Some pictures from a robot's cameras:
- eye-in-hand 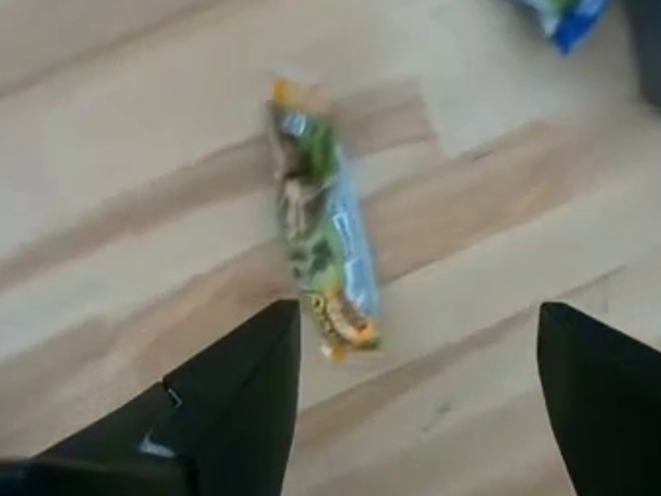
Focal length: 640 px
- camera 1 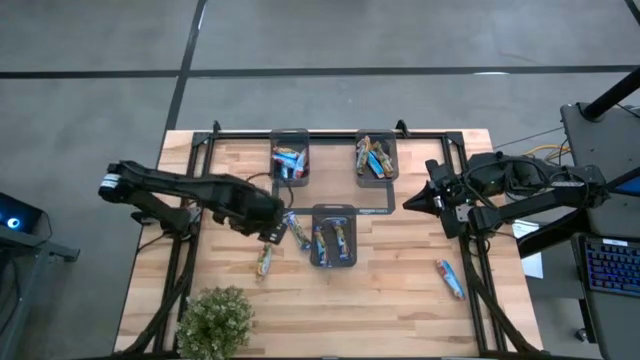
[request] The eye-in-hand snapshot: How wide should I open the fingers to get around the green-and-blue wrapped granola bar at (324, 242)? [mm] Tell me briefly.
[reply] Around 35 mm, I'd say.
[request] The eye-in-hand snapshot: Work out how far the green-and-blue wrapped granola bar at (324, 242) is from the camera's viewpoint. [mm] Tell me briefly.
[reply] 260 mm, roughly.
